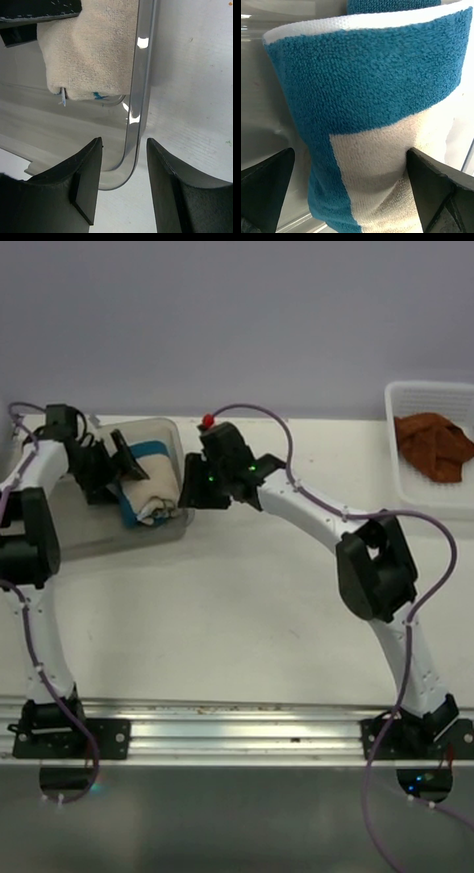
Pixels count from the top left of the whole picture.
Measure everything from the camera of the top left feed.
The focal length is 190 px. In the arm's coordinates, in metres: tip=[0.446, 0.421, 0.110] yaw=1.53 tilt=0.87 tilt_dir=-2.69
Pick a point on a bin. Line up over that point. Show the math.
Bin: at (134, 96)
Where the gripper would land: (130, 139)
Gap right in the picture ≈ 0.003 m
Gap up in the picture ≈ 0.035 m
Picture right, in the arm's axes = (cos(yaw), sin(yaw)) = (cos(1.53), sin(1.53)) = (0.041, 0.999)
Picture up, in the arm's axes = (-sin(yaw), cos(yaw)) = (-0.999, 0.041)
Move = gap right × picture right + gap up × picture up = 0.003 × (0.041, 0.999) + 0.035 × (-0.999, 0.041) = (-0.035, 0.004) m
Goal = tip + move = (0.446, 0.421) + (-0.035, 0.004) = (0.411, 0.425) m
Distance to move = √((-0.035)² + 0.004²) = 0.035 m
Lined up to begin with (within 0.02 m)? 0.035 ≥ 0.02, so no
